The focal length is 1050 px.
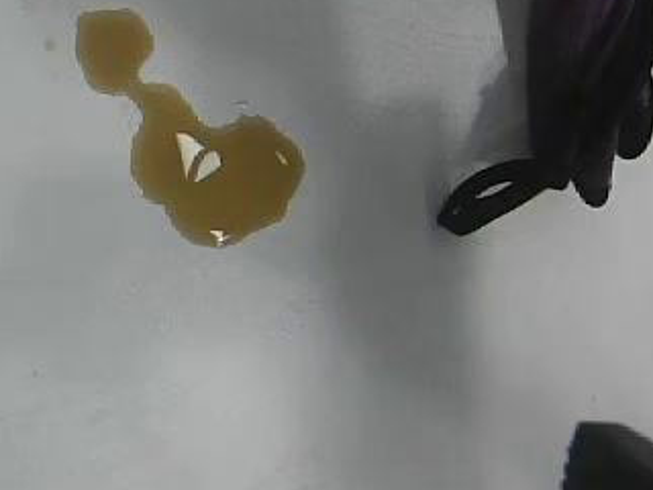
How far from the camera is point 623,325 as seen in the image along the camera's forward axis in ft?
1.43

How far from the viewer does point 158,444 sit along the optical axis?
34.1 cm

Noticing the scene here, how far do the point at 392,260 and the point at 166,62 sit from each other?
0.11 meters

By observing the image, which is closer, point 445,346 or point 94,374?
point 94,374

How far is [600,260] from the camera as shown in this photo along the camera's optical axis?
42.5 centimetres

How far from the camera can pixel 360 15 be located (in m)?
0.35

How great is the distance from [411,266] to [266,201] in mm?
64

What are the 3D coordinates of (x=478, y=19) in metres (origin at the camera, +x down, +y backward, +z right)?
(-0.079, -0.376, 0.052)

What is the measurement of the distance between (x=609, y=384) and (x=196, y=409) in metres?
0.18

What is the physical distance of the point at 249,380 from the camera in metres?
0.35

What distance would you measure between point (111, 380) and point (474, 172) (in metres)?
0.15

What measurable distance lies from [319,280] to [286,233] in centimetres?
2.1

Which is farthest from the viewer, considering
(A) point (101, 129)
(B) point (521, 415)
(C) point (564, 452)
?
(B) point (521, 415)

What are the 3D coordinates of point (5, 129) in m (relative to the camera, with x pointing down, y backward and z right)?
(-0.033, -0.292, -0.091)

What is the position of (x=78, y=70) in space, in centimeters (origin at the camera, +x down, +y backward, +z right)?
(-5.1, -30.0, -7.2)

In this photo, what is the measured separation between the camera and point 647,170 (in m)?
0.43

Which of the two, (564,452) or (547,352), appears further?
(547,352)

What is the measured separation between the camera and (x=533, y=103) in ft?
1.28

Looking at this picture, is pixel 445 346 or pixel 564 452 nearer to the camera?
pixel 564 452

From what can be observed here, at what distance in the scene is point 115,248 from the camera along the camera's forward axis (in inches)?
12.30

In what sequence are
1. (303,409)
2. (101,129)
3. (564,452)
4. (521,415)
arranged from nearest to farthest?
(564,452) → (101,129) → (303,409) → (521,415)

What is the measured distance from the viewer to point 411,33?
361 millimetres

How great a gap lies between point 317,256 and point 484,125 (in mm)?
81
